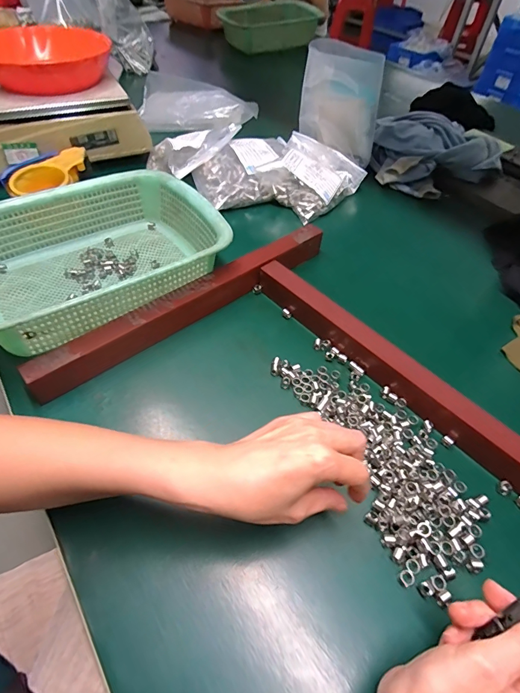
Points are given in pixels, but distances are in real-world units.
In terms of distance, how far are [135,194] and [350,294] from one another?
0.343m

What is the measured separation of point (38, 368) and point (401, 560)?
0.353 meters

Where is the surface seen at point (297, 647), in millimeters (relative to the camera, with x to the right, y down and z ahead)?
(26, 208, 259)

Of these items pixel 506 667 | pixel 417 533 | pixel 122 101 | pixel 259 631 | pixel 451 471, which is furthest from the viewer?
pixel 122 101

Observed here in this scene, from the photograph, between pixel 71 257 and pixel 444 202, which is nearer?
pixel 71 257

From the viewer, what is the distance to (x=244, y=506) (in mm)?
237

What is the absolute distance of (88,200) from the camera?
0.496m

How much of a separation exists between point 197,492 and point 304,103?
0.641 m

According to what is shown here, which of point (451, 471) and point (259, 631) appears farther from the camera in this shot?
point (451, 471)

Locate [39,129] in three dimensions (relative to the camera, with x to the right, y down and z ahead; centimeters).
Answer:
(-34.8, -34.2, 59.2)

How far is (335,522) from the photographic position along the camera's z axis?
1.024 feet

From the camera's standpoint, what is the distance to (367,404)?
0.376m

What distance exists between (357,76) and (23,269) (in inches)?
21.24

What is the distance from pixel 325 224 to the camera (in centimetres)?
61.3

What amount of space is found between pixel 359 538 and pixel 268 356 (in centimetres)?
19.8

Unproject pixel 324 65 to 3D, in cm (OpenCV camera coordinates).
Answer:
(9.6, -41.9, 55.8)

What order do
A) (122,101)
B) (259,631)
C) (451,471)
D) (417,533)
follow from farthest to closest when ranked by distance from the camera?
(122,101), (451,471), (417,533), (259,631)

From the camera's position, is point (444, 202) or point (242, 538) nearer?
point (242, 538)

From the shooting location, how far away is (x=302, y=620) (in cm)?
27.0

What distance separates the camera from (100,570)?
11.15 inches

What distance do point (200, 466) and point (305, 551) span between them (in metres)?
0.126

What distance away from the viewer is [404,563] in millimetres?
291

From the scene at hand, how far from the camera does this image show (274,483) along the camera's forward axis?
0.238 m
